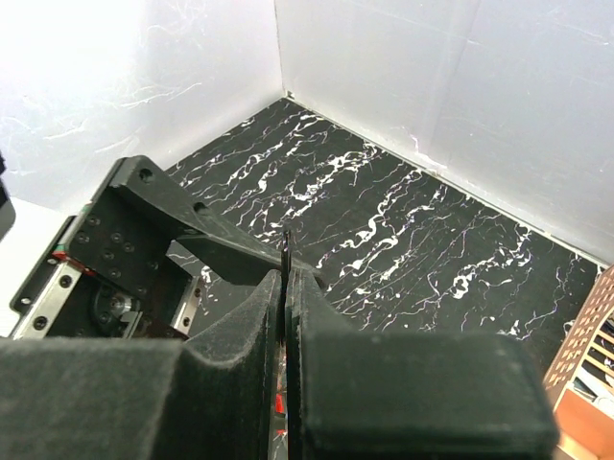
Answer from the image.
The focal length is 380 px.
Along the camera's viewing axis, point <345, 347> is 4 cm out.
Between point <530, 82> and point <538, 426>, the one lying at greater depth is point <530, 82>.
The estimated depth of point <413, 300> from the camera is 56 cm.
